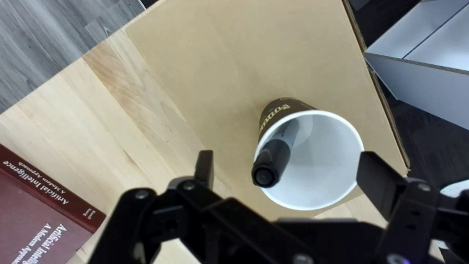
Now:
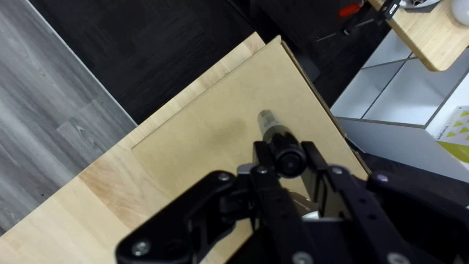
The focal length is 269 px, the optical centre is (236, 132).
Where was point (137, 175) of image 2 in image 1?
[140, 66]
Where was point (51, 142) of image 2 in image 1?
[79, 39]
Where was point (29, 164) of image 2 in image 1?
[60, 58]
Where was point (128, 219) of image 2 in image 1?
[129, 108]
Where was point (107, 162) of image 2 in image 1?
[110, 48]
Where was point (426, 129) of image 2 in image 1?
out of view
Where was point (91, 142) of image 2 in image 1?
hidden
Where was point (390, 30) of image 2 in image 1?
out of view
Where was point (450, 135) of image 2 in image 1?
out of view
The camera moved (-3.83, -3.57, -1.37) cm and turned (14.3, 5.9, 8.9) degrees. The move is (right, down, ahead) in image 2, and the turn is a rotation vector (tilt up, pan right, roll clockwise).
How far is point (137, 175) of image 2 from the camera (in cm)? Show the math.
Same point in image 1: (140, 66)
Lens distortion: small
Corrected for the turn = (140, 66) rotated by (-14.3, -5.9, -8.9) degrees = (106, 151)
Parallax in x = 106 - 137 = -31 px
Pixels from centre = 106 - 236 = -130 px
Depth = (focal length * move right - pixels from centre * move ahead) / parallax = (269 * (-3.83) - (-130) * (-1.37)) / (-31) = (-1030.27 - 178.1) / (-31) = -1208.37 / (-31) = 39.0 cm
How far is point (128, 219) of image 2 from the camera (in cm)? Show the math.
Same point in image 1: (129, 108)
Lens distortion: small
Corrected for the turn = (129, 108) rotated by (-14.3, -5.9, -8.9) degrees = (96, 196)
Parallax in x = 96 - 128 = -32 px
Pixels from centre = 96 - 236 = -140 px
Depth = (focal length * move right - pixels from centre * move ahead) / parallax = (269 * (-3.83) - (-140) * (-1.37)) / (-32) = (-1030.27 - 191.8) / (-32) = -1222.07 / (-32) = 38.2 cm
